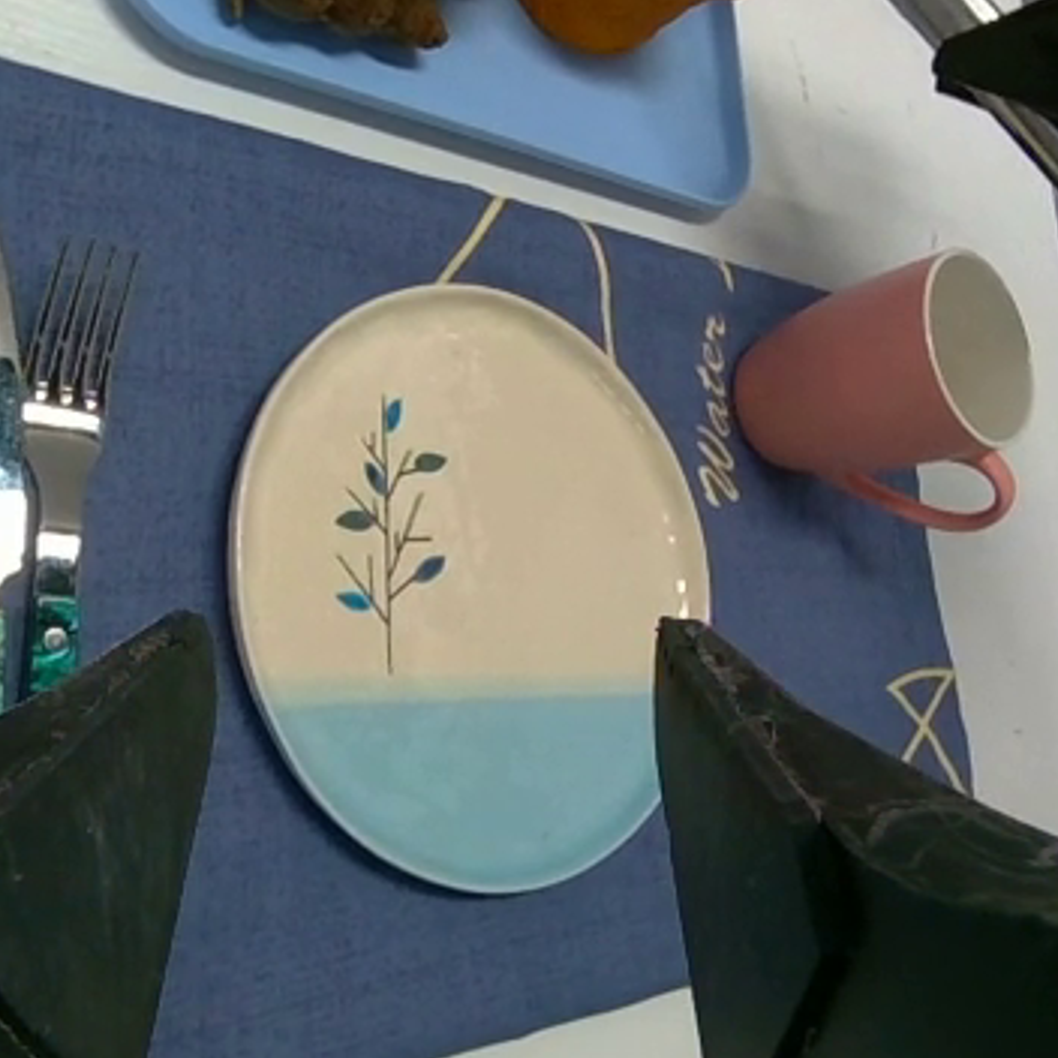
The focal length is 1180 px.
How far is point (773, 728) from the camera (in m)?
0.10
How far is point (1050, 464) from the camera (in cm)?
71.2
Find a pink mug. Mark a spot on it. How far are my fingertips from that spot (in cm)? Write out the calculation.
Where the fingertips would meet: pixel (430, 643), depth: about 14.9 cm
Pink mug: pixel (900, 371), depth: about 45.1 cm
Ahead = object depth - fingertip depth = 45.1 - 14.9 = 30.2 cm
Right of the fingertips: about 16.9 cm
Down from the fingertips: about -7.0 cm
Total distance = sqrt(ahead^2 + right^2 + down^2) = sqrt(30.2^2 + 16.9^2 + (-7.0)^2) = 35.3 cm
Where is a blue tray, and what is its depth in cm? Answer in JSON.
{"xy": [647, 121], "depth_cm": 51.9}
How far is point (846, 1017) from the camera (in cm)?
7.4
